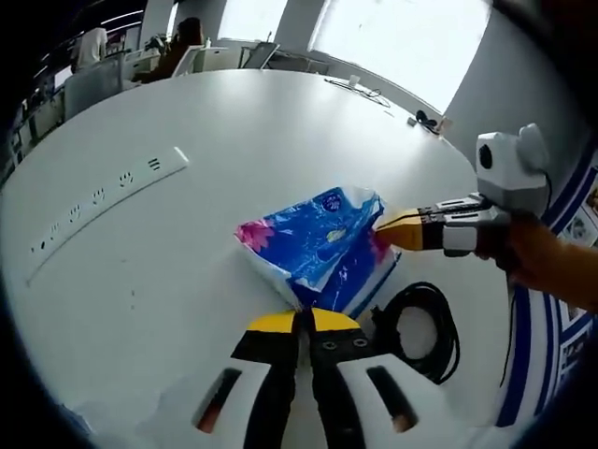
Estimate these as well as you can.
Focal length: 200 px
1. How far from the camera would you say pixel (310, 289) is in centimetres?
11.6 cm, roughly.
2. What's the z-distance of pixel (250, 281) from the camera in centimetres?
Depth: 14.2 cm.
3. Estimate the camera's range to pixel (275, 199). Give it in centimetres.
That's 20.2 cm.
